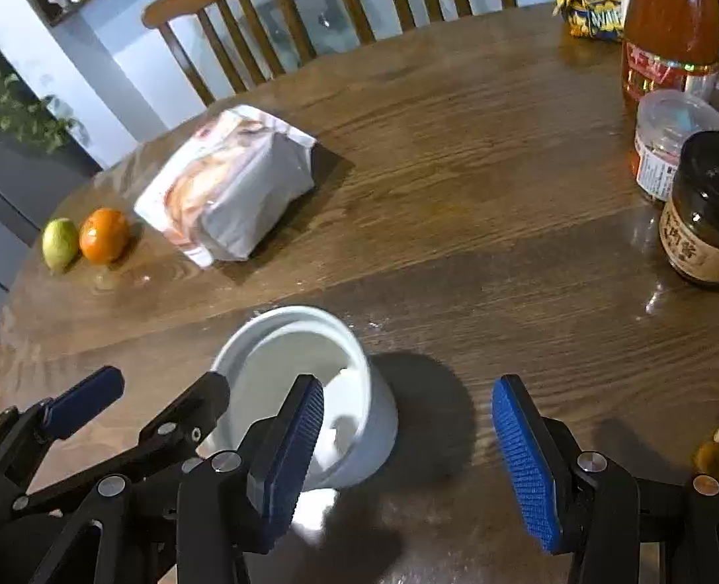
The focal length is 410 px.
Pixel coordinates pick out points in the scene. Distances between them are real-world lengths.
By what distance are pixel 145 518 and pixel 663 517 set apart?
110 mm

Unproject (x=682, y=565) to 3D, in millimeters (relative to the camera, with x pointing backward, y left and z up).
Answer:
(-46, -59, -54)

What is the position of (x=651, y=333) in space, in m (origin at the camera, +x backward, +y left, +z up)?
(-0.171, -0.150, -0.023)

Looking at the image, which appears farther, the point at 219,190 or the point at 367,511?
the point at 219,190

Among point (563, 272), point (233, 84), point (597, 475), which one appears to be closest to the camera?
point (597, 475)

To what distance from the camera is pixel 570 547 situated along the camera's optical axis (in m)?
0.06

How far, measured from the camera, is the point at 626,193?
0.21m

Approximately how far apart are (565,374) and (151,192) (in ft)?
1.38

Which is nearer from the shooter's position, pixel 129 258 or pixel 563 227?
pixel 563 227

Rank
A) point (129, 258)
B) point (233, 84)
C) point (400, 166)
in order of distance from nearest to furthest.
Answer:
point (400, 166)
point (129, 258)
point (233, 84)

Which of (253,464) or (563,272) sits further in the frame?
(563,272)

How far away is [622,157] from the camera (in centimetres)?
22.6

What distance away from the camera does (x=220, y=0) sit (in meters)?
0.82

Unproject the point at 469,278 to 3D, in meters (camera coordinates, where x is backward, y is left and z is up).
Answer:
(-0.228, -0.063, 0.007)

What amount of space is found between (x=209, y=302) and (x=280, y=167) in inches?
4.50

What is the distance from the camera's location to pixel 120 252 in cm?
38.0

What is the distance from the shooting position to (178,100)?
127.6 centimetres

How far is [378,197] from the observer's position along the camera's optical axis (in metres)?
0.29

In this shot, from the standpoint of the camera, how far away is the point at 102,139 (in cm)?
118.7

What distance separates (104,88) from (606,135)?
57.34 inches

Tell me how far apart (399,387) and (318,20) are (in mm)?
1240

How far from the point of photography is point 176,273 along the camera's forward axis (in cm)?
33.4

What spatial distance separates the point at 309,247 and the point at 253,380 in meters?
0.12
